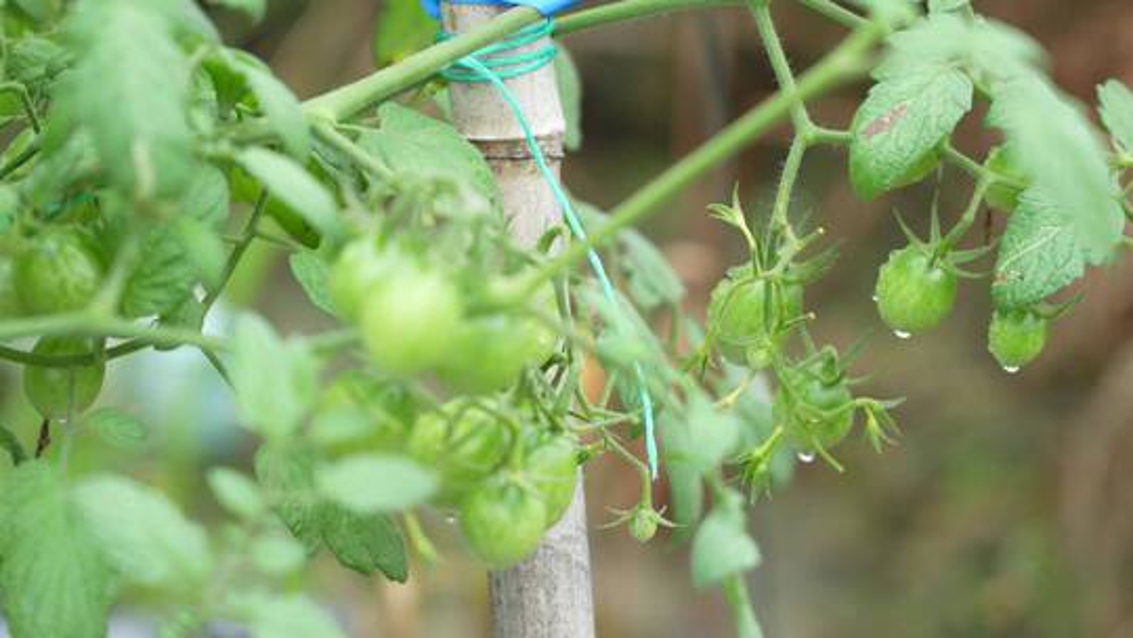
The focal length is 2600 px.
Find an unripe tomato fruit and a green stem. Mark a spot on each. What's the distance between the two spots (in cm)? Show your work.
Unripe tomato fruit: at (494, 353), depth ≈ 70.7 cm
Green stem: at (718, 150), depth ≈ 68.0 cm
Difference in the image plane ≈ 8.0 cm
Depth difference = 70.7 - 68.0 = 2.7 cm
Distance = √(difference in the image plane² + depth difference²) = √(8.0² + 2.7²) = 8.4 cm
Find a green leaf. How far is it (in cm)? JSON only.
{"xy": [1062, 162], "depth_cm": 71.1}
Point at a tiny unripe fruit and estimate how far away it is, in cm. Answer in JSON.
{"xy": [410, 322], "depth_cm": 67.8}
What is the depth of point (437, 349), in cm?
68.6
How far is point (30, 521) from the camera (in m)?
0.865
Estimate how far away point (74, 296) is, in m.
0.808
